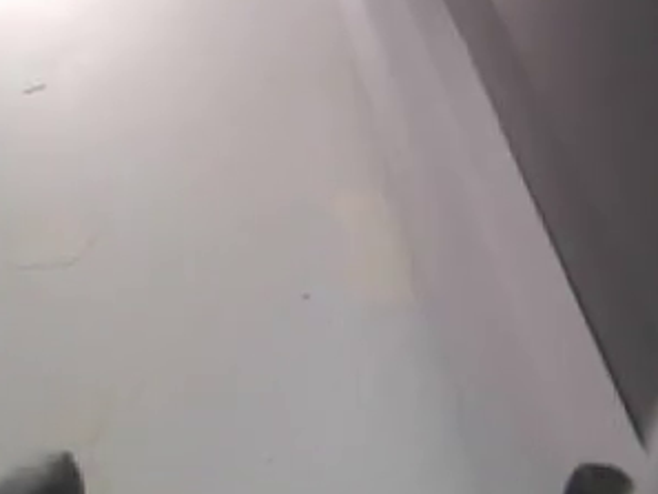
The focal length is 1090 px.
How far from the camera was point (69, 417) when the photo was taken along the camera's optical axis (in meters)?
0.281

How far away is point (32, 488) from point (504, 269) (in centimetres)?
20.9

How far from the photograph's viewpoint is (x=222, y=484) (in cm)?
26.5

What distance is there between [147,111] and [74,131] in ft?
0.082

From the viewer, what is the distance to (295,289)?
1.002ft

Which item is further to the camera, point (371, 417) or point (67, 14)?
point (67, 14)

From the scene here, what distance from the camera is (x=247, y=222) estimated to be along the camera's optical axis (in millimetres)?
326

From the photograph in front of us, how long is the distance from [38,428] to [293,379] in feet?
0.218

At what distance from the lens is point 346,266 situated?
0.310 m

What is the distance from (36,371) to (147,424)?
0.037 m

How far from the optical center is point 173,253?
0.319 m

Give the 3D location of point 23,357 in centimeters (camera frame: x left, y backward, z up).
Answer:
(8.3, -29.6, -3.0)

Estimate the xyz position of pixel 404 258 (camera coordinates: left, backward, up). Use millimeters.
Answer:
(-22, -311, -3)

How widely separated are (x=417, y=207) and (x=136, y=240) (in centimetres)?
8.4

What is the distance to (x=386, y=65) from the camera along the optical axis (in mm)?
370

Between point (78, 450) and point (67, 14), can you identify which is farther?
point (67, 14)

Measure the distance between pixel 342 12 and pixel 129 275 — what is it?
142 millimetres

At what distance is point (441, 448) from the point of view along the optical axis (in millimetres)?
266

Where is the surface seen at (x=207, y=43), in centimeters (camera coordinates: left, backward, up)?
(4.4, -39.1, 7.3)

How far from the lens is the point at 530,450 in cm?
26.3
